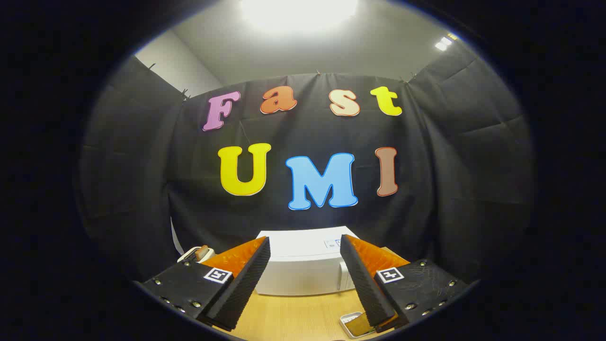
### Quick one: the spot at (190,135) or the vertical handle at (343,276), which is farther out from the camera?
the spot at (190,135)

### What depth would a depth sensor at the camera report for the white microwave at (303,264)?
41.0cm

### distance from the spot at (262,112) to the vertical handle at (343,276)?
100.0cm

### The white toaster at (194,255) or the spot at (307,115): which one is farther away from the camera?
the spot at (307,115)

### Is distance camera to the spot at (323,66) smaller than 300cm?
yes

